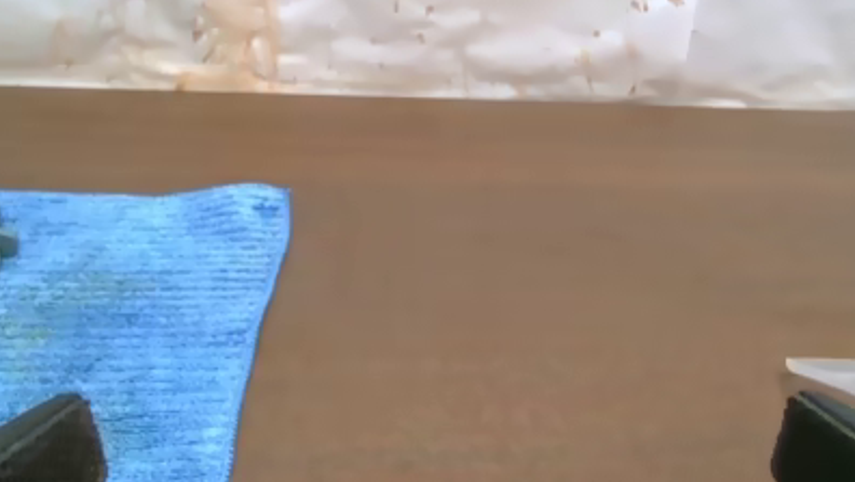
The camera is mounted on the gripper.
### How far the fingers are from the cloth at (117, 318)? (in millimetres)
About 306 mm straight-line.

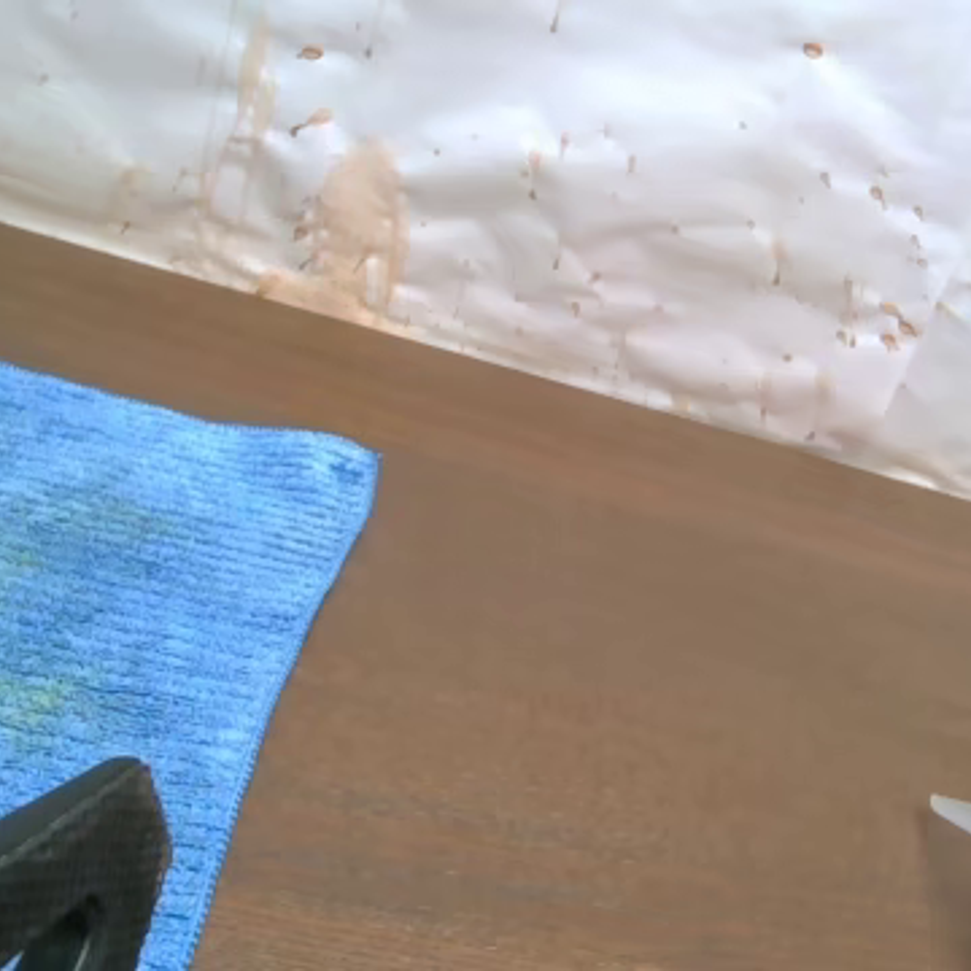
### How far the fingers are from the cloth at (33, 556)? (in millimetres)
About 312 mm straight-line.

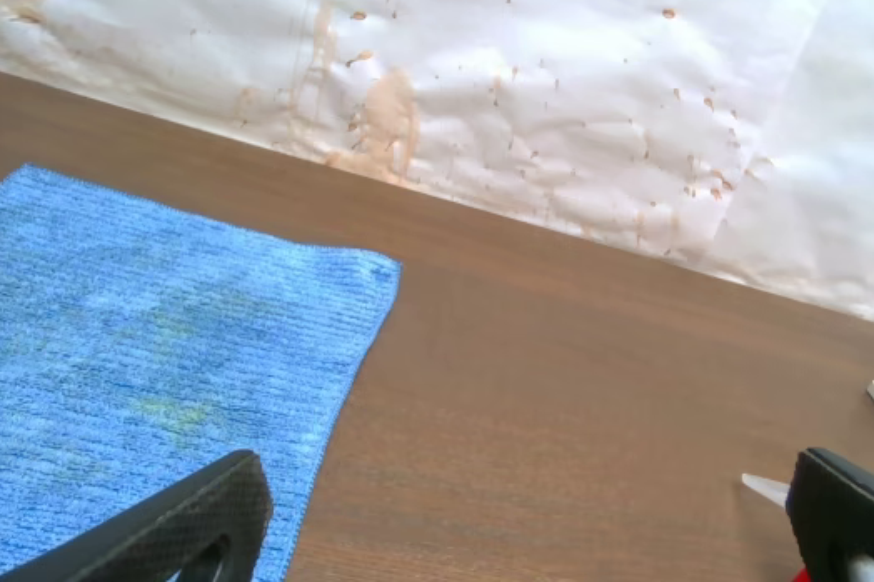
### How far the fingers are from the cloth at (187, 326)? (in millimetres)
About 313 mm straight-line.

